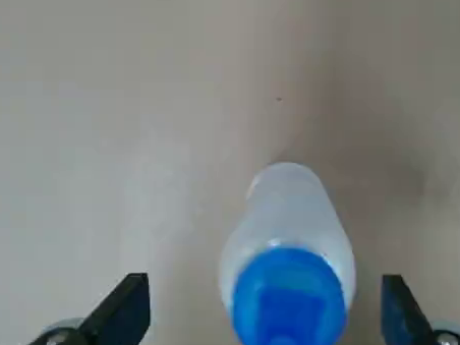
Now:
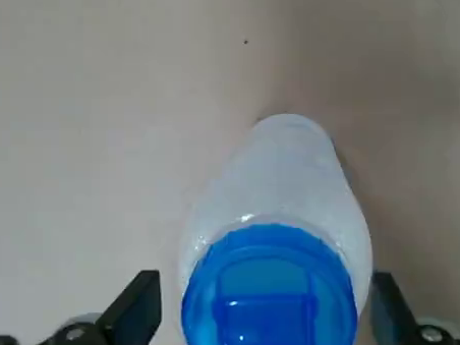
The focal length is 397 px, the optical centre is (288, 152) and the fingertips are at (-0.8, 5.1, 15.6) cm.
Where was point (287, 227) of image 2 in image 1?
[305, 251]
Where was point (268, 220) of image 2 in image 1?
[292, 245]
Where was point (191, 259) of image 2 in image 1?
[238, 264]
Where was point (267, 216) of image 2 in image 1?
[291, 242]
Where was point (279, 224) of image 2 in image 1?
[299, 248]
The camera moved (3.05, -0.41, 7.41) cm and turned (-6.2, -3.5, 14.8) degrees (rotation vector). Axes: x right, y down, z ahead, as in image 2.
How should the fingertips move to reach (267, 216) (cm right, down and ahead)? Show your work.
Match in image 1: (291, 242)
Lens distortion: small
With the camera's turn undone = (291, 242) rotated by (6.2, 3.5, -14.8) degrees = (332, 192)
Parallax in x = 332 - 267 = 65 px
Pixels from centre = 332 - 288 = 44 px
Depth = (focal length × move right - pixels from centre × move ahead) / parallax = (397 × 3.05 - 44 × 7.41) / 65 = (1210.85 - 326.04) / 65 = 884.81 / 65 = 13.6 cm
Right of the camera = (x - centre x) × depth / focal length = (267 - 288) × 13.6 / 397 = -0.7 cm
Down from the camera = (y - centre y) × depth / focal length = (216 - 152) × 13.6 / 397 = 2.2 cm
Offset = (right, down, depth) - fingertips = (-0.7, 2.2, 13.6) - (-0.8, 5.1, 15.6) = (0.1, -2.9, -2.0) cm
Is that point where the fingertips would close? no
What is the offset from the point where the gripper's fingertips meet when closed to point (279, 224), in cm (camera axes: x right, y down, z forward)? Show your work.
Match in image 1: (299, 248)
Lens distortion: small
With the camera's turn undone = (299, 248) rotated by (6.2, 3.5, -14.8) degrees = (341, 195)
Parallax in x = 341 - 279 = 62 px
Pixels from centre = 341 - 288 = 53 px
Depth = (focal length × move right - pixels from centre × move ahead) / parallax = (397 × 3.05 - 53 × 7.41) / 62 = (1210.85 - 392.73) / 62 = 818.12 / 62 = 13.2 cm
Right of the camera = (x - centre x) × depth / focal length = (279 - 288) × 13.2 / 397 = -0.3 cm
Down from the camera = (y - centre y) × depth / focal length = (224 - 152) × 13.2 / 397 = 2.4 cm
Offset = (right, down, depth) - fingertips = (-0.3, 2.4, 13.2) - (-0.8, 5.1, 15.6) = (0.5, -2.7, -2.4) cm
Is that point where the fingertips would close? no
